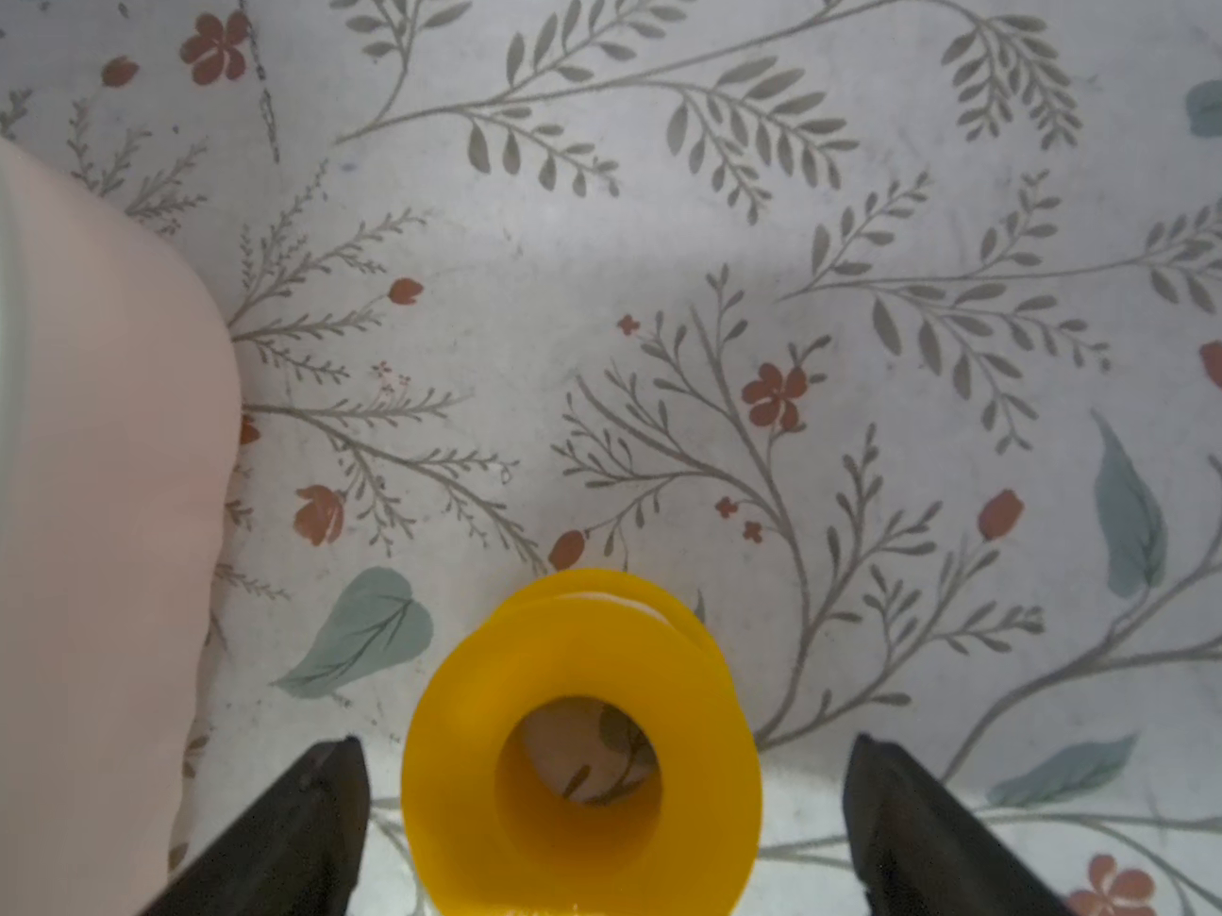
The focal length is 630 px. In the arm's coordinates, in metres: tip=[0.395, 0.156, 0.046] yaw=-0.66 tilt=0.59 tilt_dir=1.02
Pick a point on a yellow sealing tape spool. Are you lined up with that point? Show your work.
Yellow sealing tape spool: pixel (589, 895)
Spot straight below the gripper: (617, 716)
Error right in the picture ~ -0.003 m
Error up in the picture ~ -0.019 m
Picture right, in the arm's axes = (cos(yaw), sin(yaw)) = (cos(-0.66), sin(-0.66)) = (0.790, -0.613)
Picture up, in the arm's axes = (-sin(yaw), cos(yaw)) = (0.613, 0.790)
Move = error right * picture right + error up * picture up = -0.003 * (0.790, -0.613) + (-0.019) * (0.613, 0.790) = (-0.014, -0.013) m
Target = tip + move = (0.395, 0.156) + (-0.014, -0.013) = (0.381, 0.143) m
Distance to move = sqrt((-0.014)**2 + (-0.013)**2) = 0.019 m
Lined up (within 0.02 m)? 0.019 < 0.02, so yes
